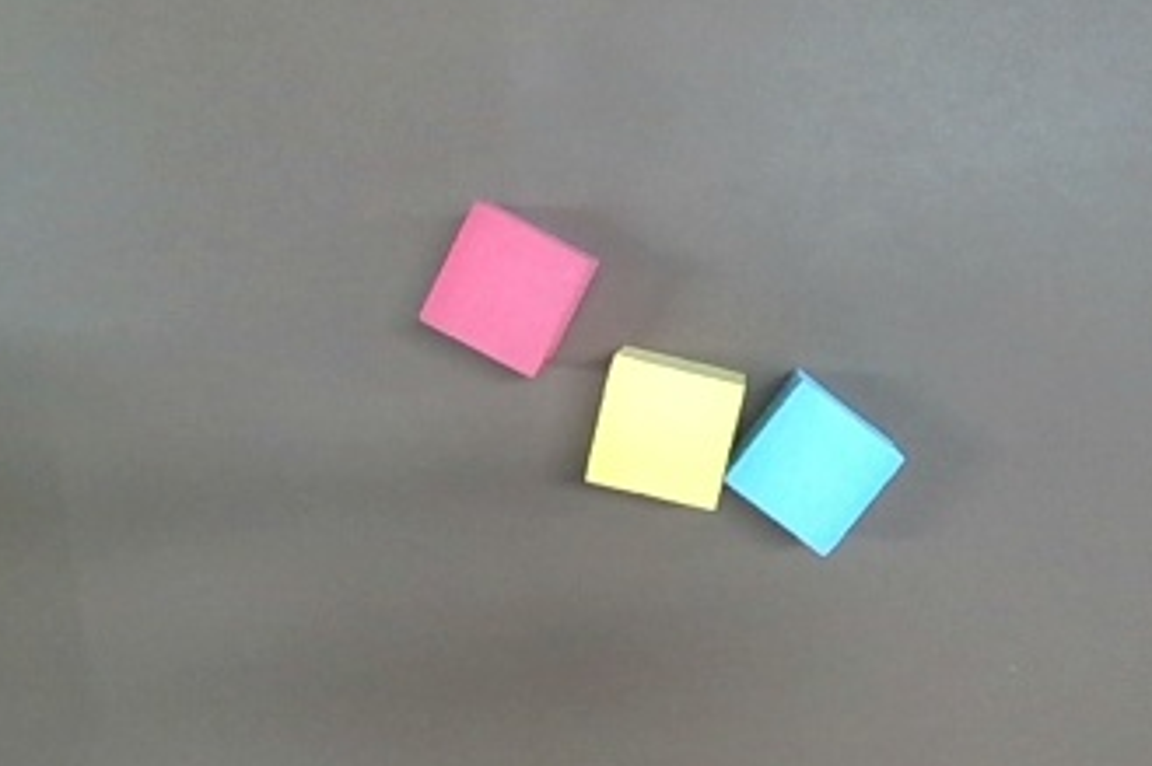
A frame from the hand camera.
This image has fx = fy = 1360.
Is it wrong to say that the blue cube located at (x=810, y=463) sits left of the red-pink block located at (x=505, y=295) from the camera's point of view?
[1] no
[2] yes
[2] yes
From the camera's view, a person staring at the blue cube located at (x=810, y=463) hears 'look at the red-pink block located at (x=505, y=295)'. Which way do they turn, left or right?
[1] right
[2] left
[2] left
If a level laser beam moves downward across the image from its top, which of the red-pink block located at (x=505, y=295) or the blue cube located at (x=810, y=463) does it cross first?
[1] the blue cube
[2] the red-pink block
[2] the red-pink block
